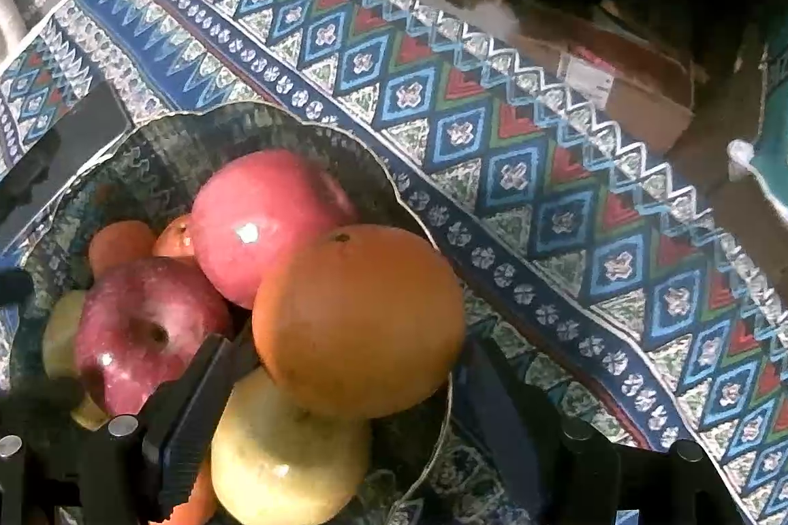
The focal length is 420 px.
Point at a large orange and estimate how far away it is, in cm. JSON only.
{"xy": [358, 319], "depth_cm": 10.7}
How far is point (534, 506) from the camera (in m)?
0.06
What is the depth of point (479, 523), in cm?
14.1
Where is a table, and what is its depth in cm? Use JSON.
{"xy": [603, 178], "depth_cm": 18.4}
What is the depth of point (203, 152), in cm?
23.7
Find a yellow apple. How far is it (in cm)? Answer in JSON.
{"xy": [291, 479], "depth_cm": 13.0}
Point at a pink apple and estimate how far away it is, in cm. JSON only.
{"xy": [264, 233], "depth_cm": 15.6}
